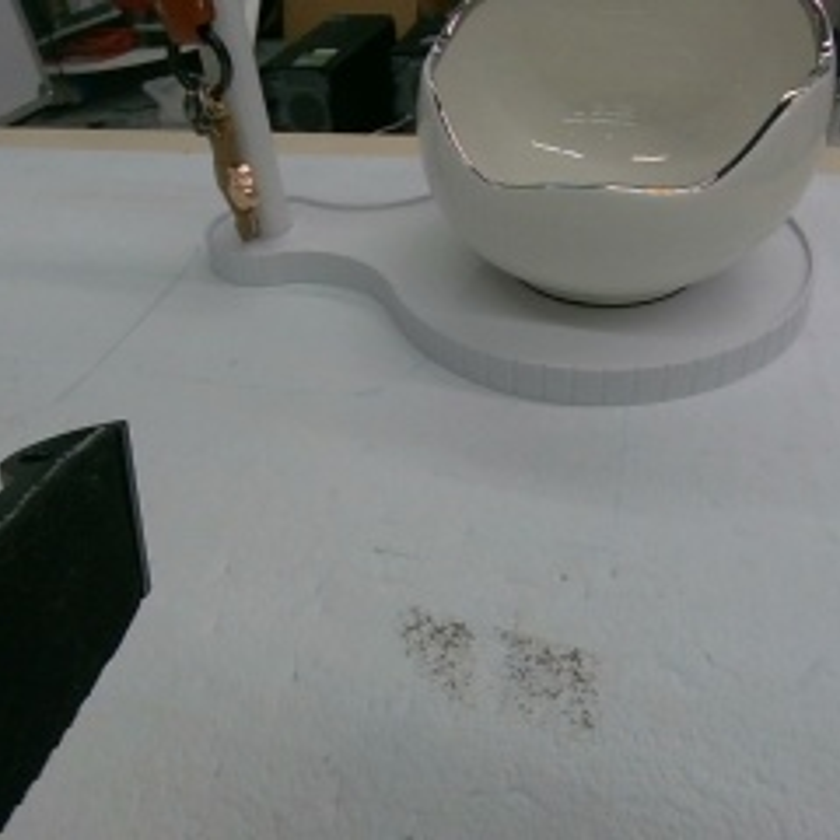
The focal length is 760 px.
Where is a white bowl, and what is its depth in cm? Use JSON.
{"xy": [624, 113], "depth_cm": 30.5}
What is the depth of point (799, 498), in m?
0.218
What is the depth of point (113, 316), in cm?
32.4
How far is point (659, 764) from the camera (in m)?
0.166
